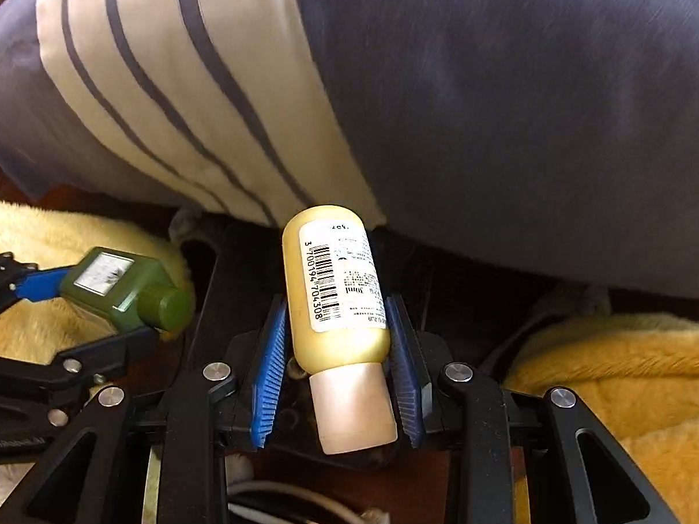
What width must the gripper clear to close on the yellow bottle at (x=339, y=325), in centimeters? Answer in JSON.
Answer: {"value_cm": 2.8}
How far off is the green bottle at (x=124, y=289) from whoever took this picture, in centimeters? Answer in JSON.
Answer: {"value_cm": 14.0}
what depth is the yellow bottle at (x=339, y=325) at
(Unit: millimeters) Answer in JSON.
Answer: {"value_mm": 97}
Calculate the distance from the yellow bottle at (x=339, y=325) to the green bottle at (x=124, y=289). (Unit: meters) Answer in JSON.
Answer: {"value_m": 0.106}
